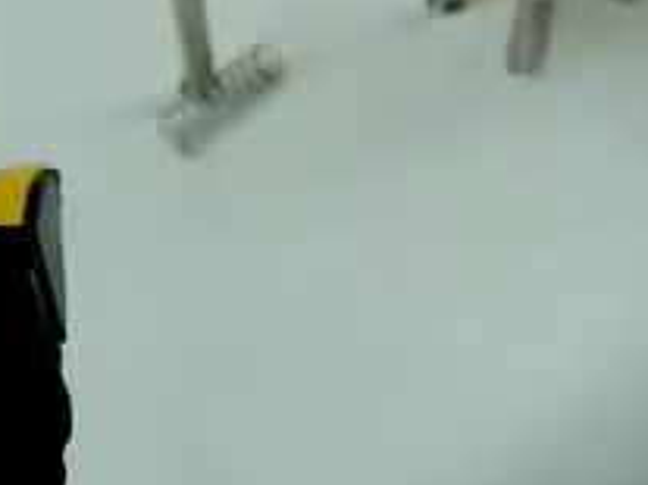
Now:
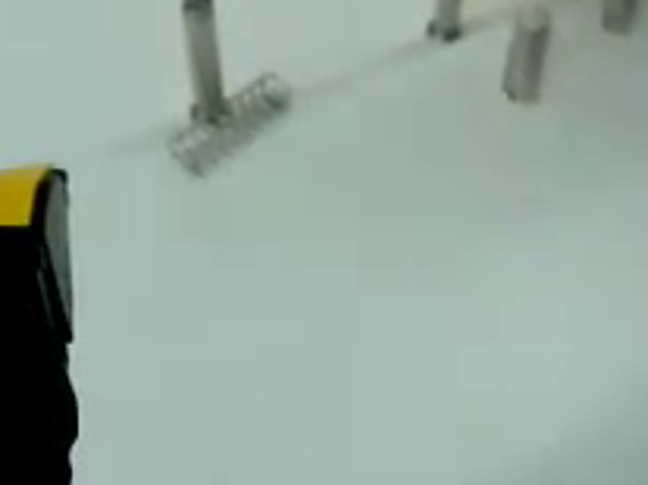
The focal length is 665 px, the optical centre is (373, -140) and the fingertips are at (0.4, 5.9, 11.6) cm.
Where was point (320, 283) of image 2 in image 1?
[317, 265]
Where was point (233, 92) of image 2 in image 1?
[224, 65]
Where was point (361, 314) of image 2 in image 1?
[359, 298]
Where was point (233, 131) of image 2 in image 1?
[224, 107]
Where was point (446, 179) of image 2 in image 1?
[446, 156]
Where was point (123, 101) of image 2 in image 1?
[111, 75]
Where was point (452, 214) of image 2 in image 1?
[453, 192]
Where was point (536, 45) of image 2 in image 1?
[541, 16]
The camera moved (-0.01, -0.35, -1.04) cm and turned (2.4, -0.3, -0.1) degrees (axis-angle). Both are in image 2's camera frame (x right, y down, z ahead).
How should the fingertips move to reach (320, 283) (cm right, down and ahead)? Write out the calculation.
Same point in image 1: (317, 265)
Lens distortion: too large to triangulate
Estimated depth ≈ 18.1 cm
Right of the camera ≈ -1.7 cm
Down from the camera ≈ 13.5 cm
From the fingertips = (right, down, depth) − fingertips = (-1.7, 13.5, 18.1) − (0.4, 5.9, 11.6) = (-2.1, 7.6, 6.5) cm
Between the fingers? no
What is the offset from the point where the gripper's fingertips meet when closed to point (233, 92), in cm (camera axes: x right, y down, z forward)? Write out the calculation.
Same point in image 1: (224, 65)
Lens distortion: too large to triangulate
Estimated depth ≈ 25.4 cm
Right of the camera ≈ -5.7 cm
Down from the camera ≈ 9.4 cm
From the fingertips = (right, down, depth) − fingertips = (-5.7, 9.4, 25.4) − (0.4, 5.9, 11.6) = (-6.1, 3.5, 13.8) cm
Between the fingers? no
